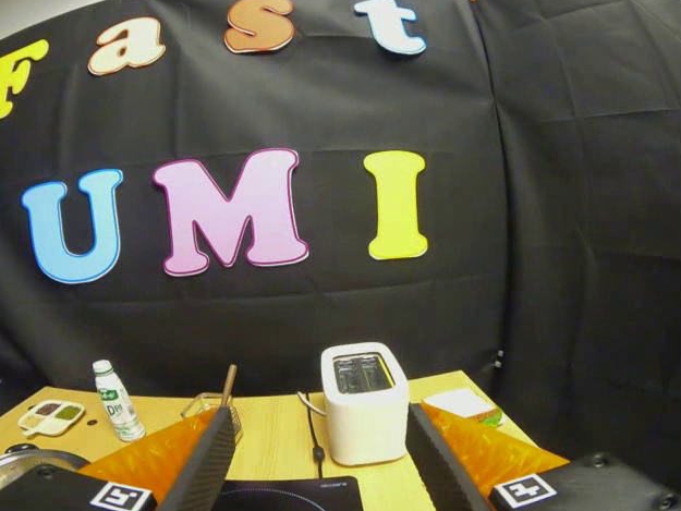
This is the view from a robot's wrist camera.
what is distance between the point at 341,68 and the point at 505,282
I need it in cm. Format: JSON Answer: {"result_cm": 90.5}
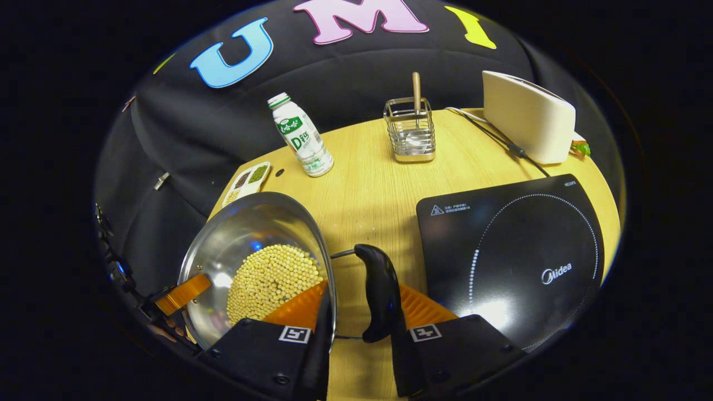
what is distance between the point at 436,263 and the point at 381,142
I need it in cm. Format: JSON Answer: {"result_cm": 31.5}
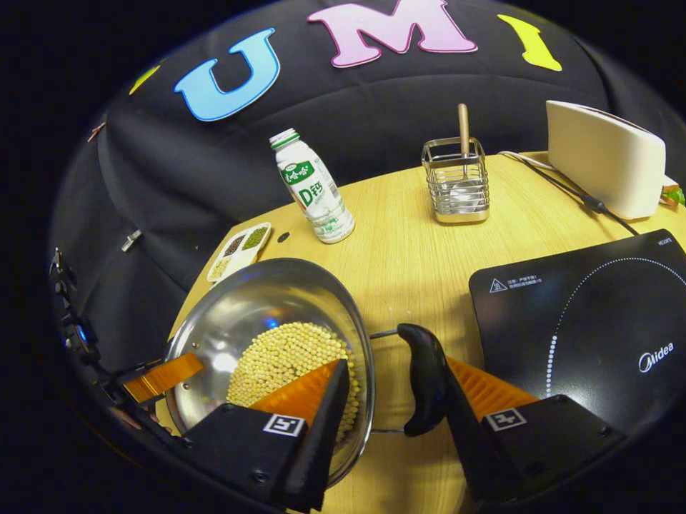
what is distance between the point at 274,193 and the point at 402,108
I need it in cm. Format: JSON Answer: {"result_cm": 44.7}
